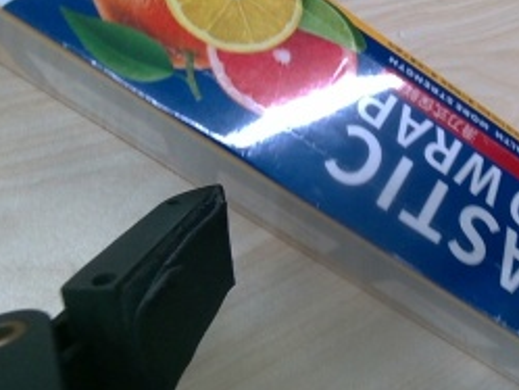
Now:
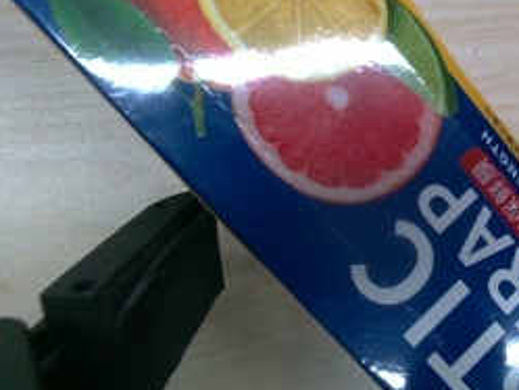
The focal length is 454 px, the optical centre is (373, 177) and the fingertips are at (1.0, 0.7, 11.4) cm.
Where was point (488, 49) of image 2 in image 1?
[408, 31]
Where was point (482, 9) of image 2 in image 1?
[395, 4]
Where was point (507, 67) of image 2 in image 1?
[427, 41]
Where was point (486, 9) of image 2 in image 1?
[398, 3]
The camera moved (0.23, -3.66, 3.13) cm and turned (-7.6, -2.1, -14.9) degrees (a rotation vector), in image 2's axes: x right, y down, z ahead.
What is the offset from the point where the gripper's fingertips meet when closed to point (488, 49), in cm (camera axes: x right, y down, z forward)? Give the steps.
Match in image 1: (408, 31)
Lens distortion: small
Without the rotation = (408, 31) rotated by (7.6, 2.1, 14.9) degrees = (474, -22)
Disparity in y = -22 - 49 = -71 px
Pixels from centre = -22 - 177 = -199 px
Depth = (focal length * move down - pixels from centre * move ahead) / disparity = (454 * (-3.66) - (-199) * 3.13) / (-71) = (-1661.64 - (-622.87)) / (-71) = -1038.77 / (-71) = 14.6 cm
Right of the camera = (x - centre x) * depth / focal length = (488 - 373) * 14.6 / 454 = 3.7 cm
Down from the camera = (y - centre y) * depth / focal length = (49 - 177) * 14.6 / 454 = -4.1 cm
Offset = (right, down, depth) - fingertips = (3.7, -4.1, 14.6) - (1.0, 0.7, 11.4) = (2.7, -4.8, 3.2) cm
Between the fingers? no
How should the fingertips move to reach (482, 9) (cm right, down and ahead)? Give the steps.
Match in image 1: (395, 4)
Lens distortion: small
Without the rotation = (395, 4) rotated by (7.6, 2.1, 14.9) degrees = (468, -55)
Disparity in y = -55 - 9 = -64 px
Pixels from centre = -55 - 177 = -232 px
Depth = (focal length * move down - pixels from centre * move ahead) / disparity = (454 * (-3.66) - (-232) * 3.13) / (-64) = (-1661.64 - (-726.16)) / (-64) = -935.48 / (-64) = 14.6 cm
Right of the camera = (x - centre x) * depth / focal length = (482 - 373) * 14.6 / 454 = 3.5 cm
Down from the camera = (y - centre y) * depth / focal length = (9 - 177) * 14.6 / 454 = -5.4 cm
Offset = (right, down, depth) - fingertips = (3.5, -5.4, 14.6) - (1.0, 0.7, 11.4) = (2.5, -6.1, 3.2) cm
Between the fingers? no
